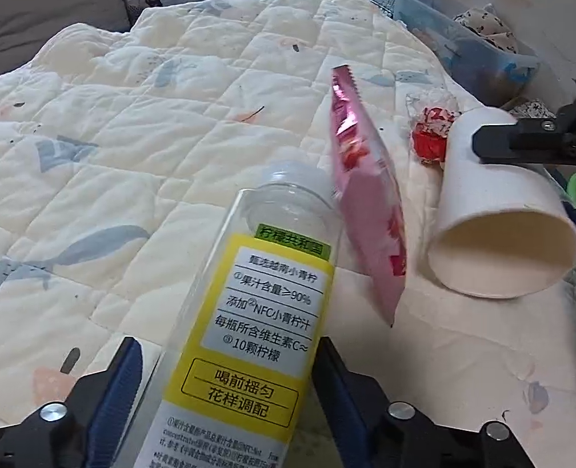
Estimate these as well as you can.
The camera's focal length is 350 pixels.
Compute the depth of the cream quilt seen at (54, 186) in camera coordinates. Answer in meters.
0.181 meters or so.

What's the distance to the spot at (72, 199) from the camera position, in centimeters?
Roughly 17.8 centimeters.

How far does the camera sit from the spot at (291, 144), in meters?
I'd estimate 0.223 meters.

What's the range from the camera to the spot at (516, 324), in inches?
I'd estimate 6.6 inches.

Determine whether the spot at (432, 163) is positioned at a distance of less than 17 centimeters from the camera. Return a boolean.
false

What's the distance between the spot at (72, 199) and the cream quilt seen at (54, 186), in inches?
0.8 inches

